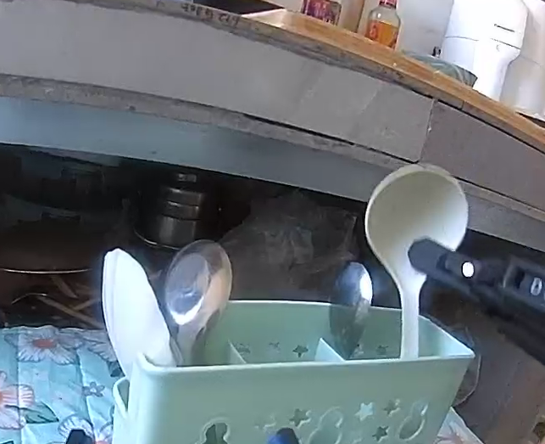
Q: What's the additional depth of the spot at pixel 385,128 compared with the spot at pixel 205,431? Say it as you would aloud.
A: Eight inches.
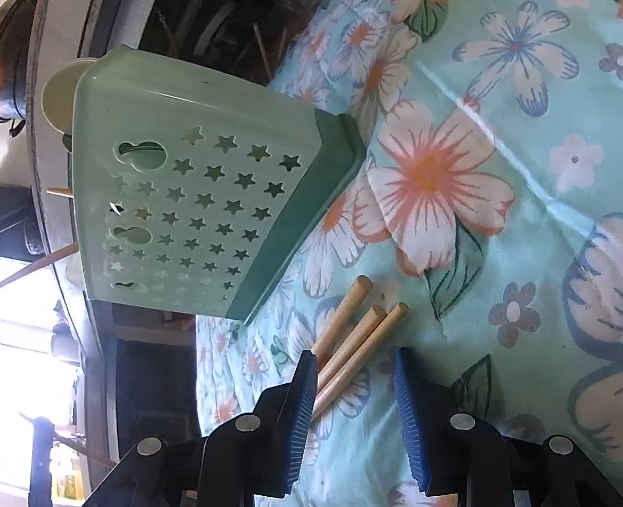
Q: What's the additional depth of the spot at pixel 82,245 compared with the spot at pixel 472,78? Say it as you would aloud.
A: Three inches.
